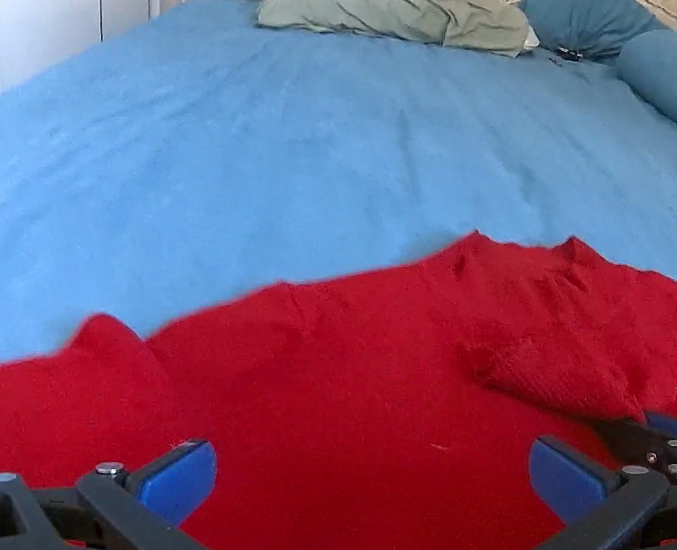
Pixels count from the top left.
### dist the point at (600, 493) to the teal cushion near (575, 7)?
Roughly 1430 millimetres.

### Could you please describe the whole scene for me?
The camera looks across a bed, with soft furnishings gathered at the far end and some knitted fabric lying in the foreground. Two gripper fingers with padded tips reach in from the bottom corners, and a pale panelled surface is visible at the upper left.

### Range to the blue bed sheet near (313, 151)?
Roughly 427 millimetres.

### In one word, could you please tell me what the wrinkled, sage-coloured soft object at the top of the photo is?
Pillow

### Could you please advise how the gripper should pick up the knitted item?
Gently pinch a raised fold.

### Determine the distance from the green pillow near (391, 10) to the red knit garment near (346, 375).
Roughly 1013 millimetres.

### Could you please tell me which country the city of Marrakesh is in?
Morocco

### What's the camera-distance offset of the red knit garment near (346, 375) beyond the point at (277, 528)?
Roughly 61 millimetres.

